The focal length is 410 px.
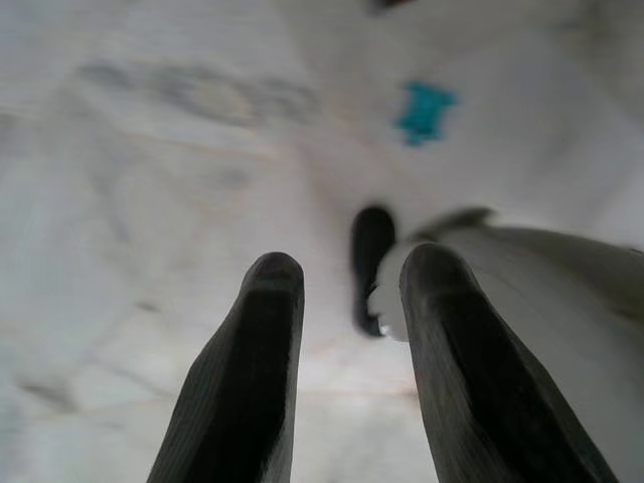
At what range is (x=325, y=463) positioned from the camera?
660mm

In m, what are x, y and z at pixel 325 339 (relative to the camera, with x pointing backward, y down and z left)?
(-0.643, 0.153, -0.001)

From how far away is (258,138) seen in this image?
632 mm

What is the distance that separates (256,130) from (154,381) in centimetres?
45.6

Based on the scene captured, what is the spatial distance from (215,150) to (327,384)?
1.337 ft

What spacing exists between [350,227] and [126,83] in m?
0.439

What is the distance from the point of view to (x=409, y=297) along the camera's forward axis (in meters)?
0.094

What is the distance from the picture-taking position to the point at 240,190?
25.14 inches

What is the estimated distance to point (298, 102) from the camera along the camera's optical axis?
0.628m

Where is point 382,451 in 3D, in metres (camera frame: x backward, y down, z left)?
(-0.646, 0.331, -0.091)

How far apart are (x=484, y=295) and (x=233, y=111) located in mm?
621

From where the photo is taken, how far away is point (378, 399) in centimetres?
63.9

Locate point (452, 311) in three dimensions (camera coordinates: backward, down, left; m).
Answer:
(-0.071, 0.012, -0.022)

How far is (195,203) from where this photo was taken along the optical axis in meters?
0.645

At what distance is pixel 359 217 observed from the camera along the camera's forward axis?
2.020 ft

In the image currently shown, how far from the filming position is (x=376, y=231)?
0.600 metres
